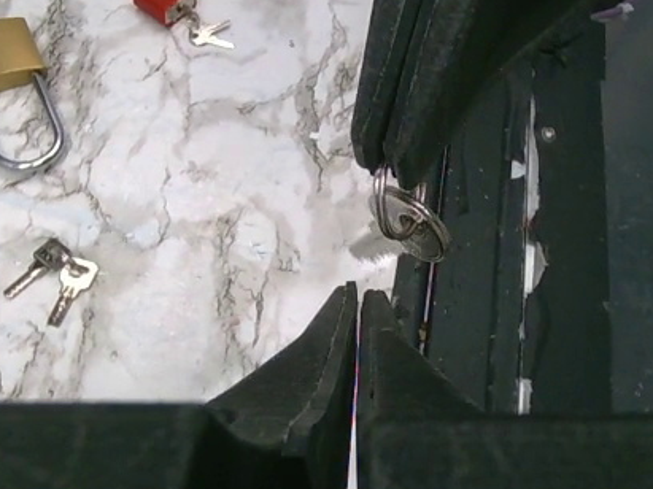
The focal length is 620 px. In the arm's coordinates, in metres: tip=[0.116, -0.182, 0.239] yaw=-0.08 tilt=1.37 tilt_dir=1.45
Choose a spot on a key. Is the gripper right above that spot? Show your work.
Key: at (53, 253)
Where the gripper would land: (302, 452)
Error right in the picture ~ -0.153 m
Error up in the picture ~ 0.106 m
Picture right, in the arm's axes = (cos(yaw), sin(yaw)) = (cos(-0.08), sin(-0.08)) = (0.997, -0.080)
Picture up, in the arm's axes = (-sin(yaw), cos(yaw)) = (0.080, 0.997)
Move = error right * picture right + error up * picture up = -0.153 * (0.997, -0.080) + 0.106 * (0.080, 0.997) = (-0.144, 0.118) m
New position = tip + move = (0.116, -0.182) + (-0.144, 0.118) = (-0.028, -0.064) m
Length of the move = sqrt((-0.144)**2 + 0.118**2) = 0.186 m
Lined up (within 0.02 m)? 0.186 >= 0.02, so no
